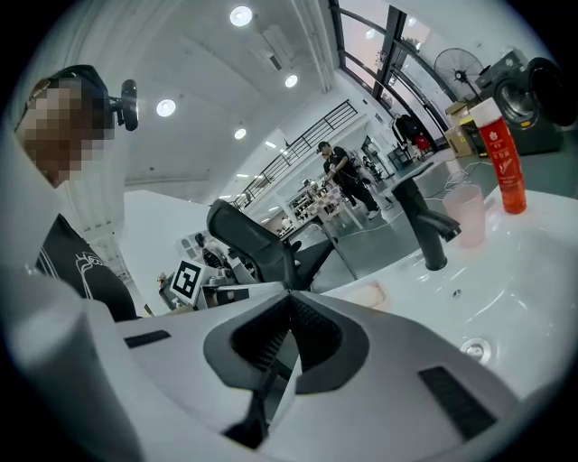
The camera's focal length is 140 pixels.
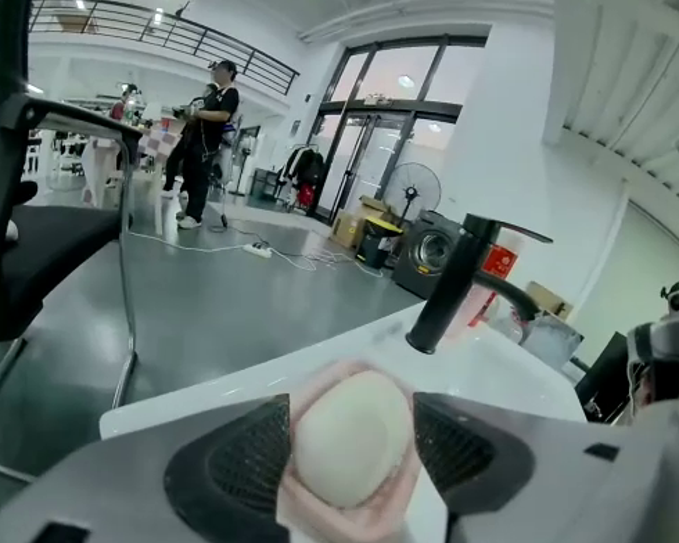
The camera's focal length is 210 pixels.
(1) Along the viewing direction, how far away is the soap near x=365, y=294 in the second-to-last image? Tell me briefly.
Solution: Somewhere near 0.27m.
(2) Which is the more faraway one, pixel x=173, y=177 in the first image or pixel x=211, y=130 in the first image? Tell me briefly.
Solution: Pixel x=173, y=177 in the first image is the more distant one.
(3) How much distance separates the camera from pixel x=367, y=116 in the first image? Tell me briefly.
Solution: Around 4.18m.
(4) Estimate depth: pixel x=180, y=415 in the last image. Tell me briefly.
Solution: I'd estimate 0.10m.
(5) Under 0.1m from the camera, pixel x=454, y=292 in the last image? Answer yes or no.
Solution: No.
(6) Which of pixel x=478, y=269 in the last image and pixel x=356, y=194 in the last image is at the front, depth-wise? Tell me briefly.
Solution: It looks like pixel x=478, y=269 in the last image is nearer.
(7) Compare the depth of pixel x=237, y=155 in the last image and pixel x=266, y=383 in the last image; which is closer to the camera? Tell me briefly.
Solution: Pixel x=266, y=383 in the last image sits closer.
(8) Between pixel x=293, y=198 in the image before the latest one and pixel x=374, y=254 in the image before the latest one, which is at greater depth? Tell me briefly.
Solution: Pixel x=293, y=198 in the image before the latest one is deeper.
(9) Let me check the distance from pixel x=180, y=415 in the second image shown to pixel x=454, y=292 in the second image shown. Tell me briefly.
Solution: Roughly 0.27m.
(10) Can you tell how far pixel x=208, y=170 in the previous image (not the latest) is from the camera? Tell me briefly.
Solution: It's roughly 6.26m from the lens.
